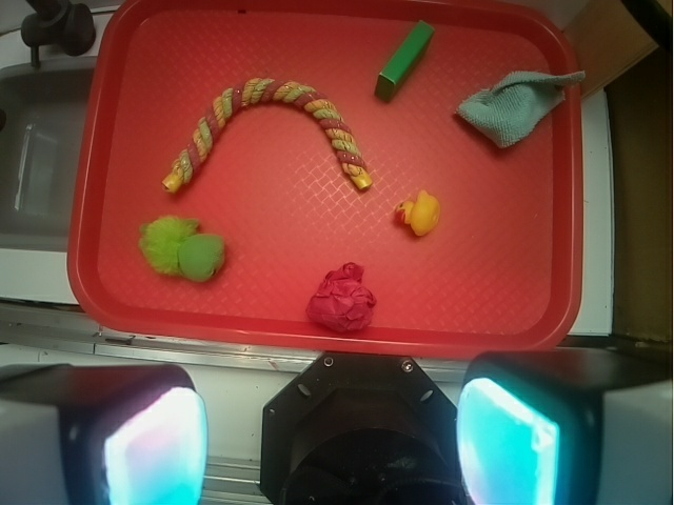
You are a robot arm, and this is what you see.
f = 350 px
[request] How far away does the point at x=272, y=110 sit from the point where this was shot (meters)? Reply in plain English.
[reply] Its depth is about 0.293 meters.
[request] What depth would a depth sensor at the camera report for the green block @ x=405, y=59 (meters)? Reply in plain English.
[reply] Roughly 0.272 meters.
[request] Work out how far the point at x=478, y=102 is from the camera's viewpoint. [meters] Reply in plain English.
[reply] It's 0.284 meters away.
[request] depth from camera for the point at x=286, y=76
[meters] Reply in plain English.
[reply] It's about 0.295 meters away.
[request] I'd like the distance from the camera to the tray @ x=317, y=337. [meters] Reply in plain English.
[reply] That's 0.270 meters.
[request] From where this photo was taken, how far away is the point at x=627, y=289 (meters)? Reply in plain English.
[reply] Roughly 0.274 meters from the viewpoint.
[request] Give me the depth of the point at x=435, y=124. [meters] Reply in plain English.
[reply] Its depth is about 0.291 meters.
